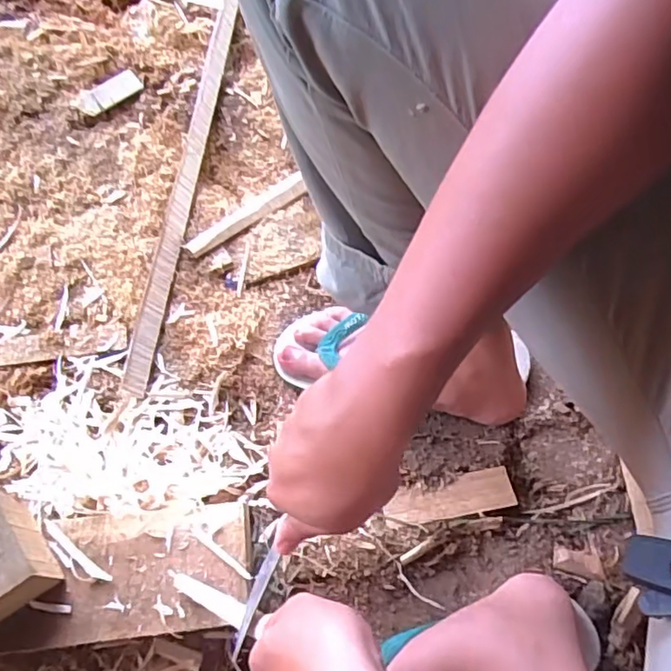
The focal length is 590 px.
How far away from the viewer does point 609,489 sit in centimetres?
56.1

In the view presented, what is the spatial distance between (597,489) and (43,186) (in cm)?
65.4

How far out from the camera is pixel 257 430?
22.93 inches

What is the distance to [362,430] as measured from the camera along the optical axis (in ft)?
0.961

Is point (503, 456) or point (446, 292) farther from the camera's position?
point (503, 456)

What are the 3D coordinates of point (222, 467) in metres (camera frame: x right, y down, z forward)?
(-0.106, 0.123, 0.548)

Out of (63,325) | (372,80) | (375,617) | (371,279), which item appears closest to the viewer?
(372,80)

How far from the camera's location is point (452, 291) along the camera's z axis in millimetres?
270

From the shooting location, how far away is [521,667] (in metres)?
0.418

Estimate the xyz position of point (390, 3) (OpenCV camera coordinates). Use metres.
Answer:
(0.027, -0.163, 0.287)

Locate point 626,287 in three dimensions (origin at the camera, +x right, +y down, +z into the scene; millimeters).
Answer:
(167, -28, 337)

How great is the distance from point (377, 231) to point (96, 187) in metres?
0.390

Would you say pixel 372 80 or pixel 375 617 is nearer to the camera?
pixel 372 80

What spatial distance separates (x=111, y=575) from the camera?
474mm

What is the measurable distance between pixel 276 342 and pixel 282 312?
0.042 metres

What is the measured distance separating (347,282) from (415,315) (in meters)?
0.214

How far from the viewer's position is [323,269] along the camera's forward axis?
51.8 cm

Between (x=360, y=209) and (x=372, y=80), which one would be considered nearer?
(x=372, y=80)

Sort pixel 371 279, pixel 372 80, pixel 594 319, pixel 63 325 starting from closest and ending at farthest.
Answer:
pixel 372 80, pixel 594 319, pixel 371 279, pixel 63 325

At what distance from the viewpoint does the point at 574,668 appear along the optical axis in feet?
1.375

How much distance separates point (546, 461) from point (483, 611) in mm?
172

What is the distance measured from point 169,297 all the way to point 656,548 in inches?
18.53

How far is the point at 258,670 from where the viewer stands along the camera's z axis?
0.335m
